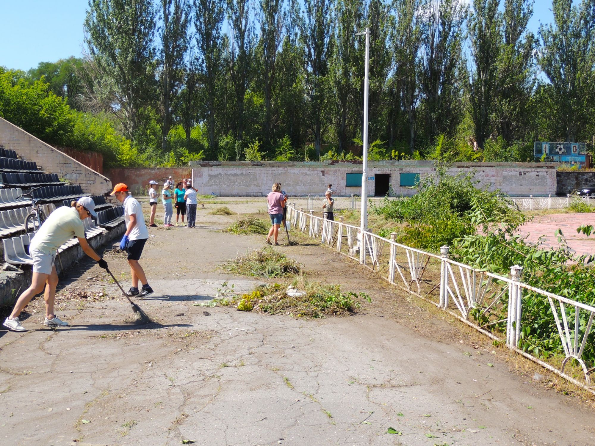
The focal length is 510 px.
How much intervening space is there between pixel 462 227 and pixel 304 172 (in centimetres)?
2640

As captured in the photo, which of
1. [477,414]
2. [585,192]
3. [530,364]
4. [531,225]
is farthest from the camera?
[585,192]

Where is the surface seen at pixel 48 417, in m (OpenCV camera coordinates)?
(-1.82, 1.43, 3.76)

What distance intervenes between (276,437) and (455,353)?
2.75 meters

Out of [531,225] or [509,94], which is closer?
[531,225]

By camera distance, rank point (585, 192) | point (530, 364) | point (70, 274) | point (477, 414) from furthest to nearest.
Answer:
point (585, 192)
point (70, 274)
point (530, 364)
point (477, 414)

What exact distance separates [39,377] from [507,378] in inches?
168

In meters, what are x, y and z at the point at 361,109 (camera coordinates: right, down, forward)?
(5.47, -9.69, 43.81)

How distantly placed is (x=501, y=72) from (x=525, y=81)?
275 centimetres

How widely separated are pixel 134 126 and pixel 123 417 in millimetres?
41476

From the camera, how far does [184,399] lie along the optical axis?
4.09m

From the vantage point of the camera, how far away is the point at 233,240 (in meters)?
14.2

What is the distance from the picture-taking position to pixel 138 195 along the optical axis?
36.7 meters

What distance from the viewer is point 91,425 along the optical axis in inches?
143

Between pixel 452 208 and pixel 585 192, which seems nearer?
pixel 452 208

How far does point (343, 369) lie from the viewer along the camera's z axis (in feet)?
16.1

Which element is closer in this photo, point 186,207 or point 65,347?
point 65,347

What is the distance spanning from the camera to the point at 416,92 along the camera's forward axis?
45594 millimetres

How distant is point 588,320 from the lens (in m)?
4.73

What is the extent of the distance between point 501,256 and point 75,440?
612 cm

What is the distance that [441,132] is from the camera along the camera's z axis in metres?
45.7

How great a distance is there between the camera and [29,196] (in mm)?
12352

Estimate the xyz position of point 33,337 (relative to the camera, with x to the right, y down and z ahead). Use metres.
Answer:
(-2.87, 1.24, 5.57)
